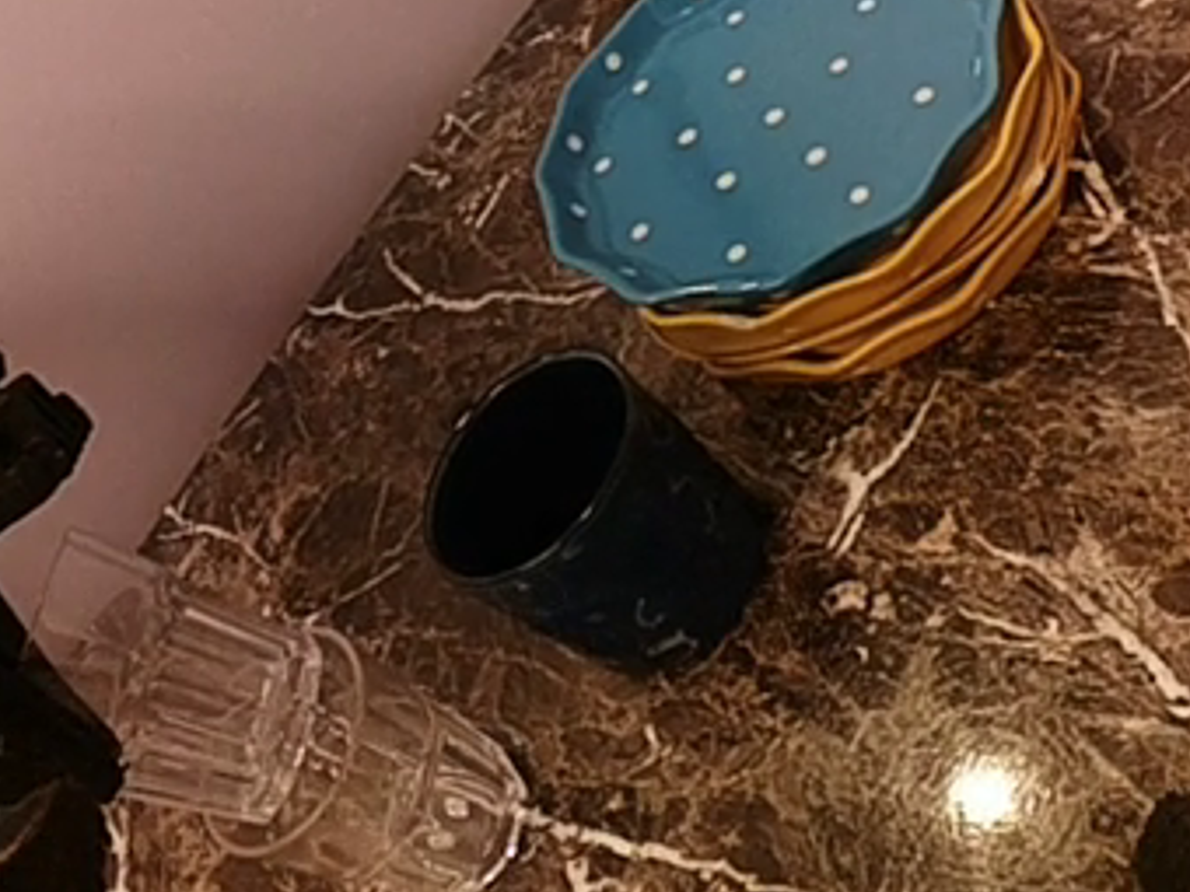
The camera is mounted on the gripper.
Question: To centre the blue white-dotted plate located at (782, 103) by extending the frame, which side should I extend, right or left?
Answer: Right.

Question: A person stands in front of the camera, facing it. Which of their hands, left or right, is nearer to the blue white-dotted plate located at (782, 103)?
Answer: Left.

